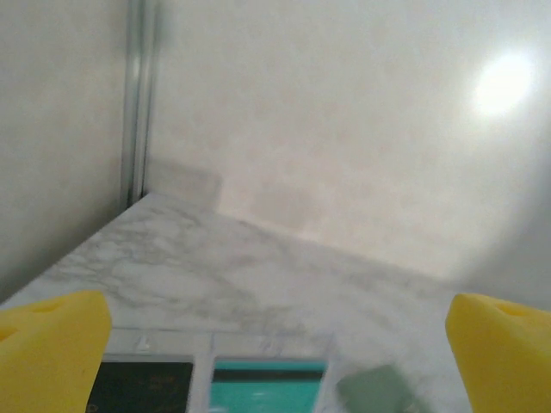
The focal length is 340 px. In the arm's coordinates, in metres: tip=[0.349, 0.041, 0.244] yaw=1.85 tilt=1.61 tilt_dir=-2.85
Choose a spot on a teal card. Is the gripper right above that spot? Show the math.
Teal card: at (268, 385)
Where the gripper would land: below the picture
Error right in the picture ≈ 0.030 m
Error up in the picture ≈ 0.089 m
Picture right, in the arm's axes = (cos(yaw), sin(yaw)) = (cos(1.85), sin(1.85)) = (-0.276, 0.961)
Picture up, in the arm's axes = (-sin(yaw), cos(yaw)) = (-0.961, -0.276)
Move = error right × picture right + error up × picture up = 0.030 × (-0.276, 0.961) + 0.089 × (-0.961, -0.276) = (-0.094, 0.004) m
Goal = tip + move = (0.349, 0.041) + (-0.094, 0.004) = (0.255, 0.045) m
Length of the move = √((-0.094)² + 0.004²) = 0.094 m
Lined up (within 0.02 m)? 0.094 ≥ 0.02, so no
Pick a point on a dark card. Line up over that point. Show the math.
Dark card: at (142, 388)
Where the gripper would land: below the picture
Error right in the picture ≈ -0.057 m
Error up in the picture ≈ 0.071 m
Picture right, in the arm's axes = (cos(yaw), sin(yaw)) = (cos(1.85), sin(1.85)) = (-0.276, 0.961)
Picture up, in the arm's axes = (-sin(yaw), cos(yaw)) = (-0.961, -0.276)
Move = error right × picture right + error up × picture up = -0.057 × (-0.276, 0.961) + 0.071 × (-0.961, -0.276) = (-0.052, -0.074) m
Goal = tip + move = (0.349, 0.041) + (-0.052, -0.074) = (0.297, -0.033) m
Length of the move = √((-0.052)² + (-0.074)²) = 0.090 m
Lined up to begin with (within 0.02 m)? 0.090 ≥ 0.02, so no
